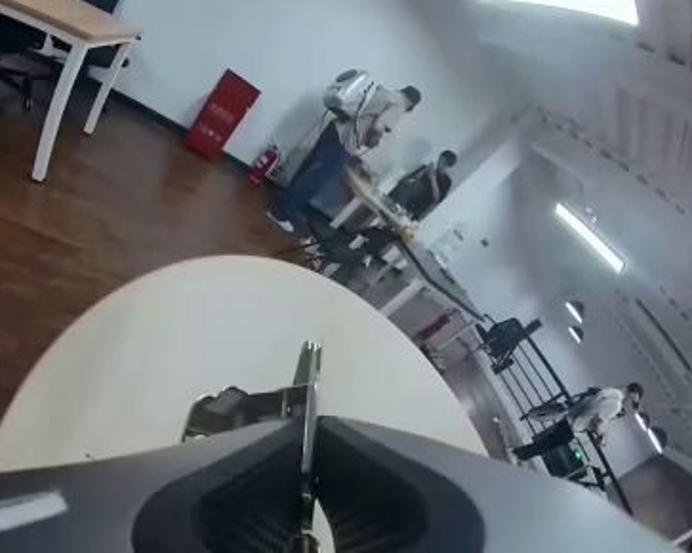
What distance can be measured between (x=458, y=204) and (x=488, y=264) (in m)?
1.408

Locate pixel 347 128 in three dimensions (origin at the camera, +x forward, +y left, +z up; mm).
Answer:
(1745, -21, 951)

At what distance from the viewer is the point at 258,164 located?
2066 millimetres

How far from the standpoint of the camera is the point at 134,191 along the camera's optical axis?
1.114m

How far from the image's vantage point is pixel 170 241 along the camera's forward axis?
1102mm

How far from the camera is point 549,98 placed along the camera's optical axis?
198.5 cm

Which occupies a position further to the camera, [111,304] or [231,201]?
[231,201]

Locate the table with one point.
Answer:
[134,361]

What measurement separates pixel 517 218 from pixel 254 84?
10.649 ft

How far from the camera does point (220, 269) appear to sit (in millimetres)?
350

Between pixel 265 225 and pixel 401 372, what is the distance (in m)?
1.510

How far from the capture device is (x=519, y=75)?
2080mm

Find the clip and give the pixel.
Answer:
[309, 376]

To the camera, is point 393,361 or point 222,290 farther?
point 393,361

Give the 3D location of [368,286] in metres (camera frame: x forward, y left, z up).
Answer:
(2.429, -0.195, -0.088)

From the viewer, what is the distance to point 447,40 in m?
1.831

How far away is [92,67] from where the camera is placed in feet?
4.136

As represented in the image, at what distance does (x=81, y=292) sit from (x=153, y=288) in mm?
726

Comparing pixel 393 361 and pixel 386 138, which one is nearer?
pixel 393 361
